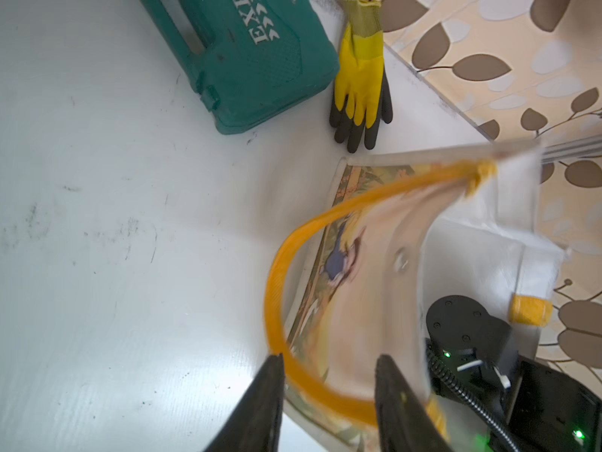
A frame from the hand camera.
(1) Looking at the image, how far left or right of the fingertips is the green tool case at 267,61 (millimeters)? Tell me briefly.
Solution: About 72 mm left.
(2) How far in front of the tool tip does the green tool case at 267,61 sit along the tool axis, ignoring sideways offset (millimeters)? Tell me briefly.
Solution: Roughly 279 mm.
